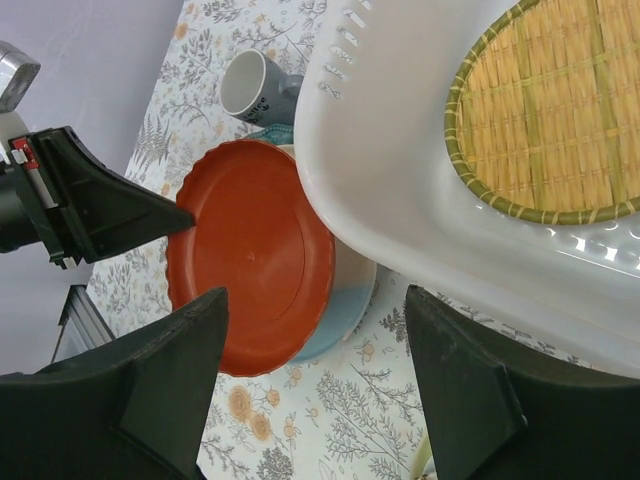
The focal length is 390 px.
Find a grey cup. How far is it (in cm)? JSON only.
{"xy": [258, 94], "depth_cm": 37.2}
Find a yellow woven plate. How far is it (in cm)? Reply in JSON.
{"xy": [543, 114], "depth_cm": 28.5}
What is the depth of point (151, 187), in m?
0.650
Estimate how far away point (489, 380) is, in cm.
7.7
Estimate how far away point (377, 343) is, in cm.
36.2
